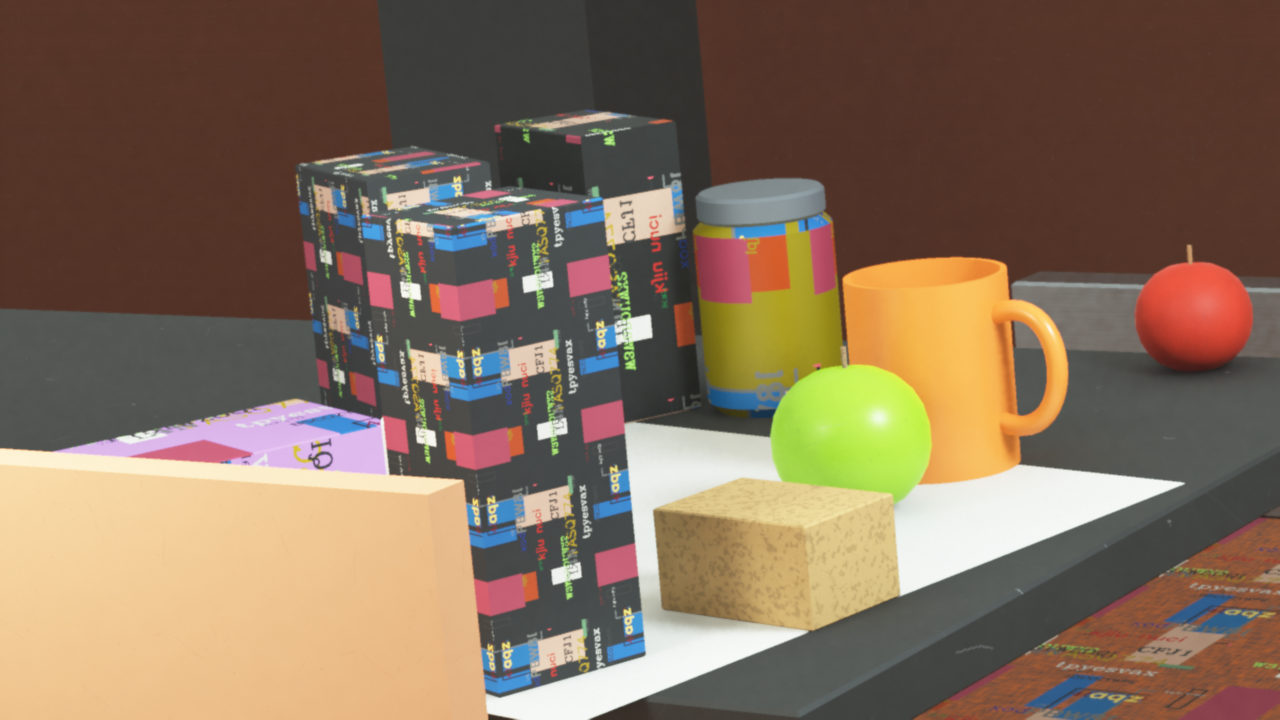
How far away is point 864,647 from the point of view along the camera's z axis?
1.535m

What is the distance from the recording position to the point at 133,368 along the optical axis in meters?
2.295

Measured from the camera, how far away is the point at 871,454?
5.640 feet

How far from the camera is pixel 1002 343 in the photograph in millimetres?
1808

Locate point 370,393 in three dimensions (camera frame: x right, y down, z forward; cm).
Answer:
(-13.9, 1.7, 190.4)

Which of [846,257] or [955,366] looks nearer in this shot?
[955,366]

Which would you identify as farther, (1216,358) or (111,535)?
(1216,358)

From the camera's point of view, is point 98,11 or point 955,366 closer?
point 955,366

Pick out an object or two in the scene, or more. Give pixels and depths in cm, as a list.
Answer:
- jar (765,291): 196.7 cm

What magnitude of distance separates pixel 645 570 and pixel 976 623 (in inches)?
7.35

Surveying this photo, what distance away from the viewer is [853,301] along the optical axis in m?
1.809

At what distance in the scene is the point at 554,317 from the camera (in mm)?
1504

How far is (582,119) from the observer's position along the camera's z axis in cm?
203.5

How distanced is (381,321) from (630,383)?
48.4 cm

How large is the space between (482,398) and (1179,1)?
326.2 centimetres

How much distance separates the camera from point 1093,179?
187.10 inches

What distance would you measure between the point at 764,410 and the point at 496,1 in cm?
139.4

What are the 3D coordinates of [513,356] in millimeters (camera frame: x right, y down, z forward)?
(-51, -1, 1494)
